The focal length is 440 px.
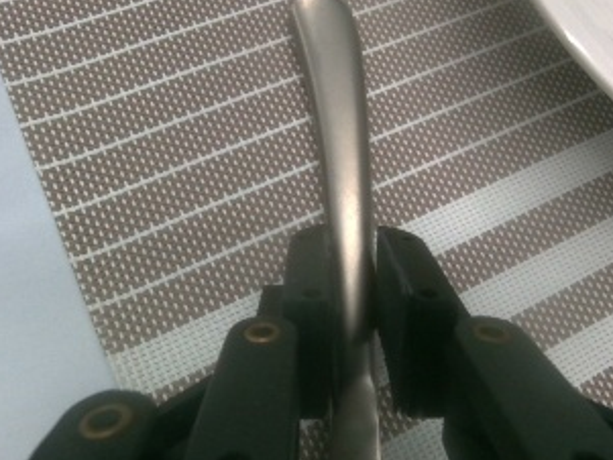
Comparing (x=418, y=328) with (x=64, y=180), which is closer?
(x=418, y=328)

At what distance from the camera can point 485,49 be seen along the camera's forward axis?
13.1 centimetres

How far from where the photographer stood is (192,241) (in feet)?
0.36

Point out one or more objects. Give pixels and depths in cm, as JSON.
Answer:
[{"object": "metal utensil", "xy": [343, 176], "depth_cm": 10.3}]

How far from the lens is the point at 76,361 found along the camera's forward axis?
101 mm

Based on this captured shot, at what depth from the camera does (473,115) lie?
0.12 meters

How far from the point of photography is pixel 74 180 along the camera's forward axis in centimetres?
11.1

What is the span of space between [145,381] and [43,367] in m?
0.02

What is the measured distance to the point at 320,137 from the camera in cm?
11.0

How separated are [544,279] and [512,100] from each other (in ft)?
0.17

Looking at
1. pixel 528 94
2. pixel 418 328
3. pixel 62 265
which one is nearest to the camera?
pixel 418 328

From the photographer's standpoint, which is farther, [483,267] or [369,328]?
[483,267]

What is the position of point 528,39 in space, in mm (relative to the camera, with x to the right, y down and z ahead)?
(67, -58, 133)

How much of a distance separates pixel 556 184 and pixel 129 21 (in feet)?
0.42

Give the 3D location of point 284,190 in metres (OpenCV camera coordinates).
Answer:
(-0.006, -0.010, 0.115)

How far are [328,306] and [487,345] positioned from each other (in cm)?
2.5

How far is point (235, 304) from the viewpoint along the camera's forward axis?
107 mm

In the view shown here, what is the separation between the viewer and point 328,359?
74 millimetres
